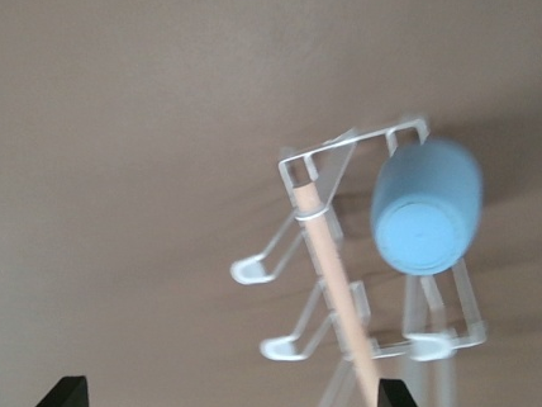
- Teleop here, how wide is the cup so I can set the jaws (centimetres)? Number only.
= 7
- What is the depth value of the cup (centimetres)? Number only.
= 28
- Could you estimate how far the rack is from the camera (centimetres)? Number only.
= 30
